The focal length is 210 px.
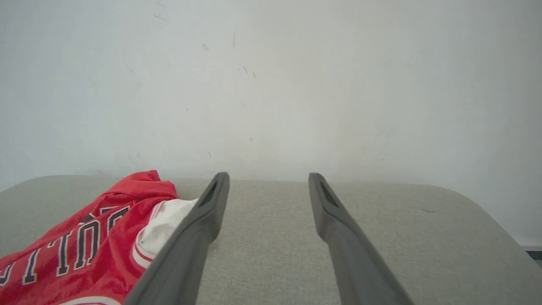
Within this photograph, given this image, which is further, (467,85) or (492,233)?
(467,85)

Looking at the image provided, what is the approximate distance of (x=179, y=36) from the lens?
0.430 m

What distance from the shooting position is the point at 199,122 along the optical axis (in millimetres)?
526

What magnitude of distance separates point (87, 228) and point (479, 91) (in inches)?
27.81

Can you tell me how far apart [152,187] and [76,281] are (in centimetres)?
14.7

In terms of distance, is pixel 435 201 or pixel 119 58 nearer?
pixel 435 201

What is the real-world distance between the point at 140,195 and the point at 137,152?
345mm

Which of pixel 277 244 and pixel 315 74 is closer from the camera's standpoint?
pixel 277 244

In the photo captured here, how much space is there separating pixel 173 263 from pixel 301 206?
30.4 cm

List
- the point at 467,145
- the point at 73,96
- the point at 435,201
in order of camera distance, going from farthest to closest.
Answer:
the point at 73,96 > the point at 467,145 > the point at 435,201

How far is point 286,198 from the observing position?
1.231 ft

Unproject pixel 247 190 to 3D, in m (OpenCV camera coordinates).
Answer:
(-0.040, 0.074, 0.403)

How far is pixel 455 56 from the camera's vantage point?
0.369 m

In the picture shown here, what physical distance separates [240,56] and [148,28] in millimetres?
203

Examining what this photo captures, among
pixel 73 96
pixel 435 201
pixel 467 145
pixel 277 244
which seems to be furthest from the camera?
pixel 73 96

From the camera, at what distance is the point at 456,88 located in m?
0.395

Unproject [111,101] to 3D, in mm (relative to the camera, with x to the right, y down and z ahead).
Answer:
(-407, -130, 536)

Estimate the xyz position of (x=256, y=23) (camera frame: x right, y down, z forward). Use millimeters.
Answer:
(-24, -245, 398)

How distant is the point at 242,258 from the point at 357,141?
0.360m

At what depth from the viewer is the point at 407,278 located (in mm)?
234

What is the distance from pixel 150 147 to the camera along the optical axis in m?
0.594

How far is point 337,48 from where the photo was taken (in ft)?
1.300

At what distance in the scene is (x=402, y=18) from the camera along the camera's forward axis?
0.356 m
